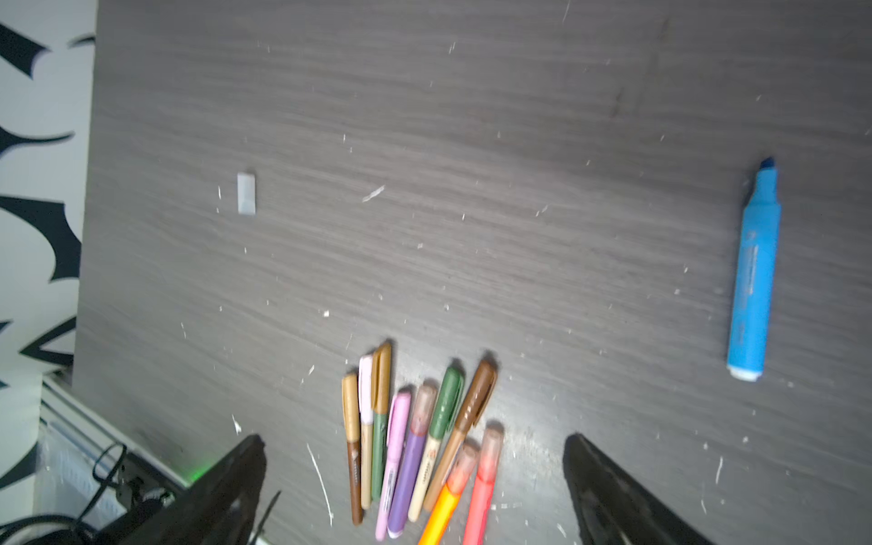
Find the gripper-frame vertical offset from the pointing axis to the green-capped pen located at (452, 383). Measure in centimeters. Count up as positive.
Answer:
-9.6
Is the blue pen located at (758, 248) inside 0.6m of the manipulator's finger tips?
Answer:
yes
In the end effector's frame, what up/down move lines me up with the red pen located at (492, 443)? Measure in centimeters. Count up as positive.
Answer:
-13.7
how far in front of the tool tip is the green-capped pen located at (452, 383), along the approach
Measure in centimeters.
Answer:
12.3
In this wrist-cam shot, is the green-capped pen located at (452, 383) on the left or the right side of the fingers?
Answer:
right
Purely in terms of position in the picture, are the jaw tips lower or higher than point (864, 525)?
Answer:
higher
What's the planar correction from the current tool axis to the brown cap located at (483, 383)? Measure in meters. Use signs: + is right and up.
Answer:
(+0.046, -0.090)
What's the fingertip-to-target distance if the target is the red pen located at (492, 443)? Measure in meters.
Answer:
0.179
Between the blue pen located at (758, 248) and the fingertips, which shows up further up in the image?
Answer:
the blue pen located at (758, 248)
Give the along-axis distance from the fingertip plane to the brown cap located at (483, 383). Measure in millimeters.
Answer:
116
